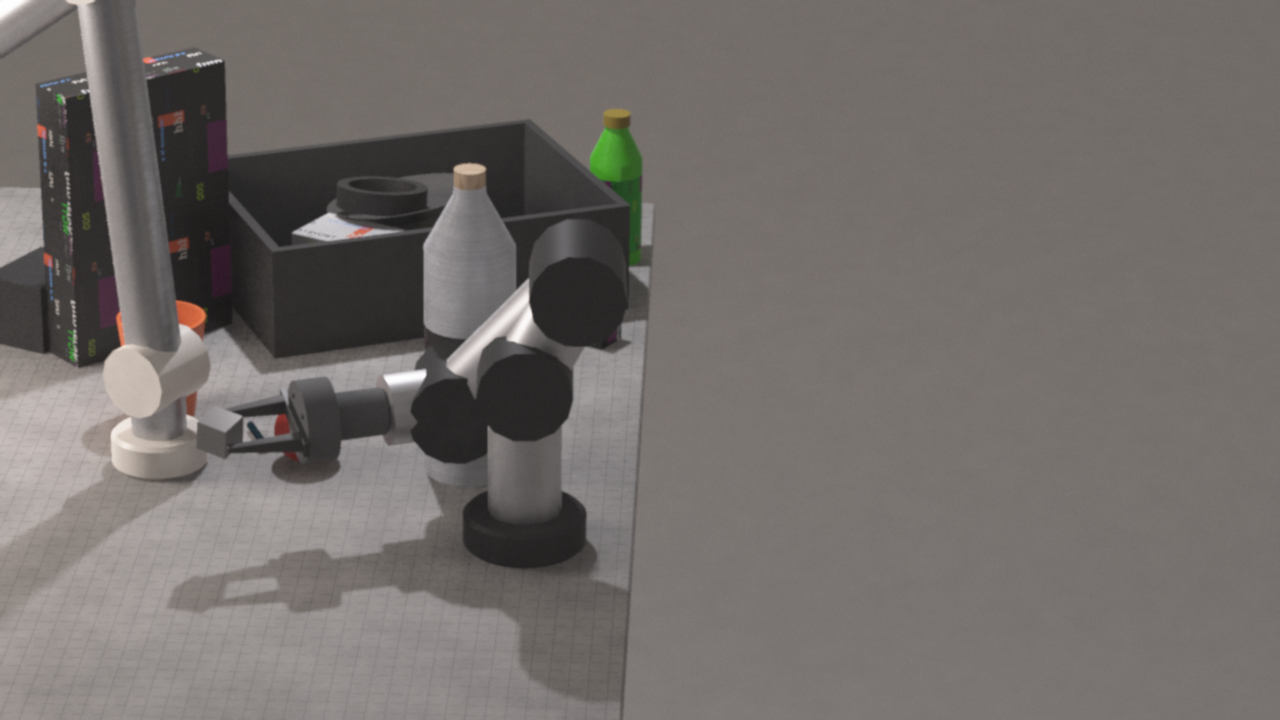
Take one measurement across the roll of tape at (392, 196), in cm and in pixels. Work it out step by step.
True span ≈ 9.6 cm
Endpoints: (337, 193), (426, 199)
Span in the image = √((426 - 337)² + (199 - 193)²) = 89 px
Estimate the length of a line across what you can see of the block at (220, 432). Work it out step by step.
True span ≈ 4.6 cm
Endpoints: (197, 423), (242, 441)
Span in the image = √((242 - 197)² + (441 - 423)²) = 48 px
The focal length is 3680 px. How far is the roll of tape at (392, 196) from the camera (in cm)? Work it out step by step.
Distance = focal length × true span / span in the image = 3680 × 9.6 / 89 = 396.9 cm
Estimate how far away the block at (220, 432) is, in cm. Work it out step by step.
Distance = focal length × true span / span in the image = 3680 × 4.6 / 48 = 352.7 cm
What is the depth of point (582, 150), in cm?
724.7
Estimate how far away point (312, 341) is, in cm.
385.6
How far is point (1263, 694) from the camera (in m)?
5.19
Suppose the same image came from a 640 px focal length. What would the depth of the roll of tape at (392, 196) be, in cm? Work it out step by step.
Distance = focal length × true span / span in the image = 640 × 9.6 / 89 = 69.0 cm
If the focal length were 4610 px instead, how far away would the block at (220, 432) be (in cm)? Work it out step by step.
Distance = focal length × true span / span in the image = 4610 × 4.6 / 48 = 441.8 cm
